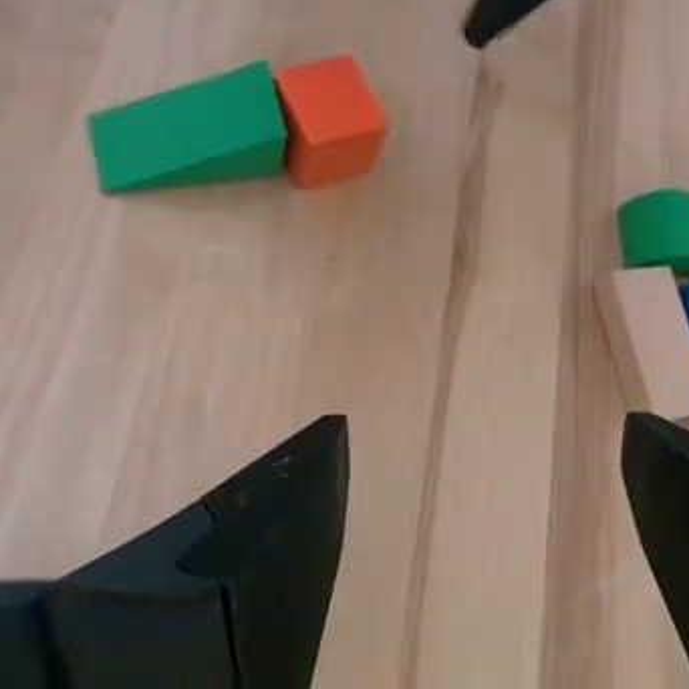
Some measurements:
> Compared with the green block at (200,133), which side edge of the frame is the red-orange block at (333,115) closer to, right or left?
right
> If an outpainting tool extended the scene outward past the red-orange block at (333,115), away from the pale wooden block at (643,313), which border would grow, left or right?
left
> If this photo were rotated 90 degrees clockwise, would the green block at (200,133) end up above or below the pale wooden block at (643,313)?
above
